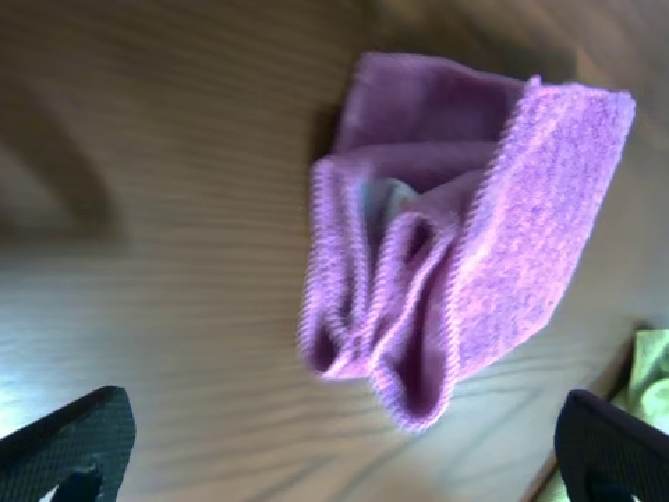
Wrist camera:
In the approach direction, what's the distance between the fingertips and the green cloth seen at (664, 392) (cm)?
24.2 cm
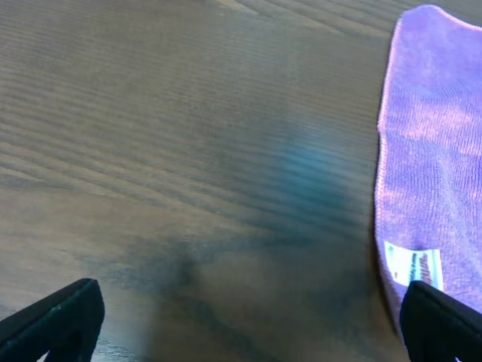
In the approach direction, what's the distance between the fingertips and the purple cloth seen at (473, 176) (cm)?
13.1 cm
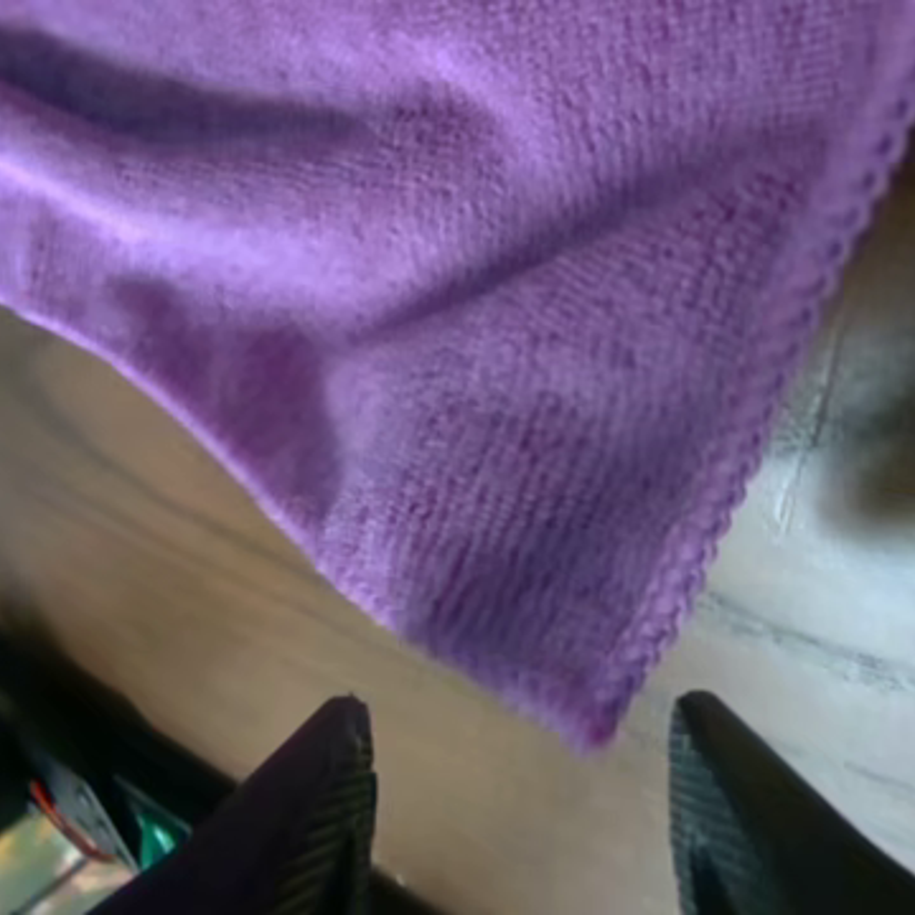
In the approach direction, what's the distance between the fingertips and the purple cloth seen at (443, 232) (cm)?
4.0 cm
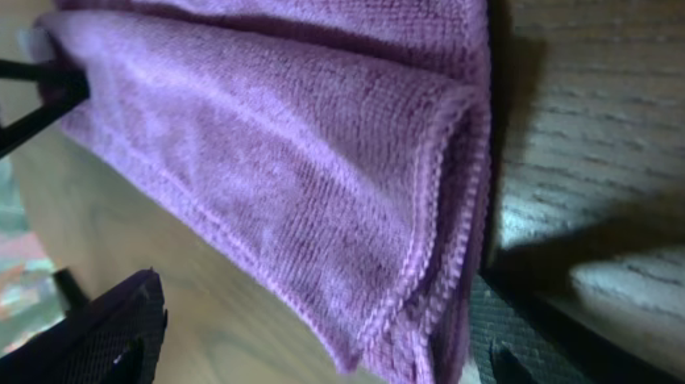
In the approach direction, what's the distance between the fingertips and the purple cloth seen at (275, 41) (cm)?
5.4 cm
